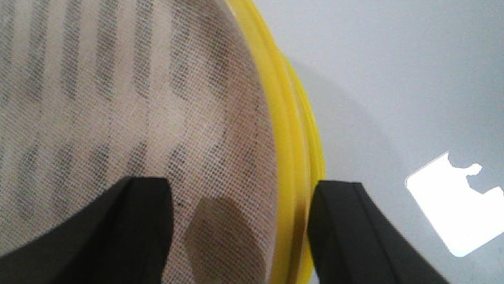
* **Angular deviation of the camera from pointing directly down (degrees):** 4 degrees
